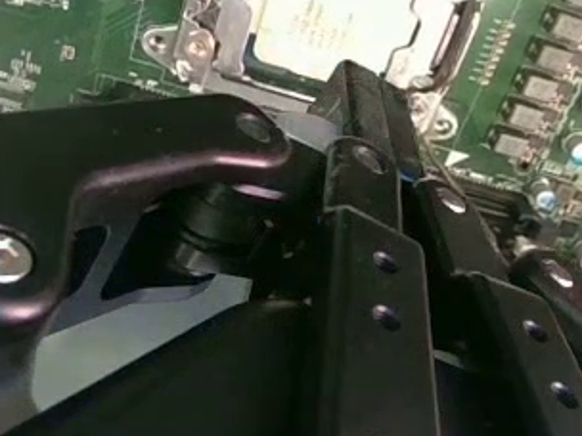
The spot at pixel (418, 75) — depth in cm? Answer in JSON.
=> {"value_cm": 23.0}
The spot at pixel (242, 43) — depth in cm? Answer in JSON.
=> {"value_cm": 22.4}
The spot at pixel (234, 333) — depth in cm? Answer in JSON.
=> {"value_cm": 8.3}
The spot at pixel (253, 178) — depth in cm? Answer in JSON.
=> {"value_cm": 10.7}
The spot at pixel (494, 350) — depth in cm? Answer in JSON.
=> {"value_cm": 9.1}
The spot at pixel (244, 199) — depth in cm? Answer in JSON.
=> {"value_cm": 10.8}
Compute the depth of the spot at pixel (179, 119) in camera coordinates. Measure in cm. Answer in JSON.
=> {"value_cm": 10.4}
Measure the straight-line distance from the spot at pixel (494, 350) to the spot at pixel (242, 43). Measure in cm. Answer in JSON.
=> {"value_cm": 15.4}
